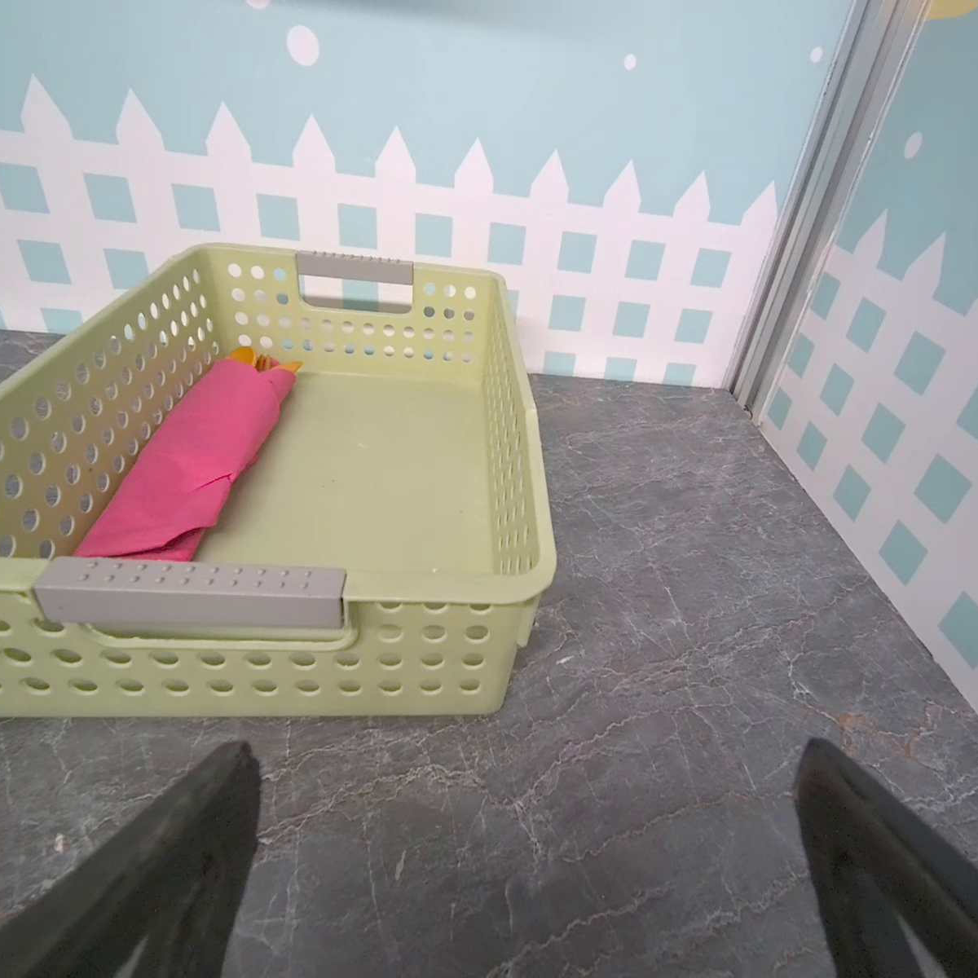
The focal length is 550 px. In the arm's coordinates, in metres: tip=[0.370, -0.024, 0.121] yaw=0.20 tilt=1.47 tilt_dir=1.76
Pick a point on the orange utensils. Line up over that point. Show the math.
Orange utensils: pixel (245, 354)
Going straight down, the gripper lands: below the image
Error right in the image ≈ -0.180 m
Error up in the image ≈ 0.302 m
Image right, in the arm's axes = (cos(yaw), sin(yaw)) = (cos(0.20), sin(0.20)) = (0.980, 0.199)
Image up, in the arm's axes = (-sin(yaw), cos(yaw)) = (-0.199, 0.980)
Move = error right × image right + error up × image up = -0.180 × (0.980, 0.199) + 0.302 × (-0.199, 0.980) = (-0.236, 0.260) m
Target = tip + move = (0.370, -0.024) + (-0.236, 0.260) = (0.134, 0.236) m
Length of the move = √((-0.236)² + 0.260²) = 0.351 m
Lined up already (within 0.02 m)? 0.351 ≥ 0.02, so no
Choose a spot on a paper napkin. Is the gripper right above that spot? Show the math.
Paper napkin: pixel (199, 462)
Going straight down, the gripper lands: below the image
Error right in the image ≈ -0.159 m
Error up in the image ≈ 0.190 m
Image right, in the arm's axes = (cos(yaw), sin(yaw)) = (cos(0.20), sin(0.20)) = (0.980, 0.199)
Image up, in the arm's axes = (-sin(yaw), cos(yaw)) = (-0.199, 0.980)
Move = error right × image right + error up × image up = -0.159 × (0.980, 0.199) + 0.190 × (-0.199, 0.980) = (-0.194, 0.155) m
Target = tip + move = (0.370, -0.024) + (-0.194, 0.155) = (0.176, 0.131) m
Length of the move = √((-0.194)² + 0.155²) = 0.248 m
Lined up (within 0.02 m)? 0.248 ≥ 0.02, so no
